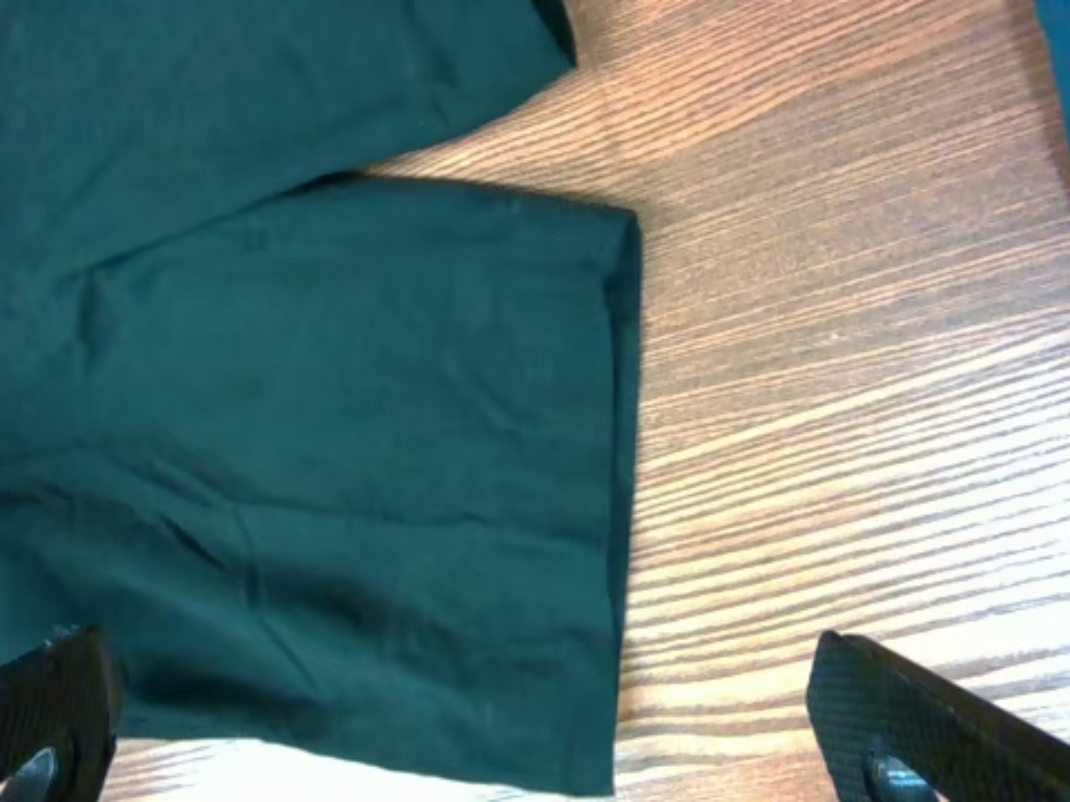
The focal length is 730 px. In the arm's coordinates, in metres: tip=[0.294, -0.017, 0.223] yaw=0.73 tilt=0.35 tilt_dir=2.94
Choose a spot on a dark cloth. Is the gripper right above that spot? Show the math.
Dark cloth: pixel (210, 382)
Where the gripper would land: (595, 402)
Error right in the picture ≈ -0.193 m
Error up in the picture ≈ 0.002 m
Picture right, in the arm's axes = (cos(yaw), sin(yaw)) = (cos(0.73), sin(0.73)) = (0.745, 0.667)
Picture up, in the arm's axes = (-sin(yaw), cos(yaw)) = (-0.667, 0.745)
Move = error right × picture right + error up × picture up = -0.193 × (0.745, 0.667) + 0.002 × (-0.667, 0.745) = (-0.145, -0.127) m
Goal = tip + move = (0.294, -0.017) + (-0.145, -0.127) = (0.149, -0.144) m
Length of the move = √((-0.145)² + (-0.127)²) = 0.193 m
Lined up (within 0.02 m)? 0.193 ≥ 0.02, so no
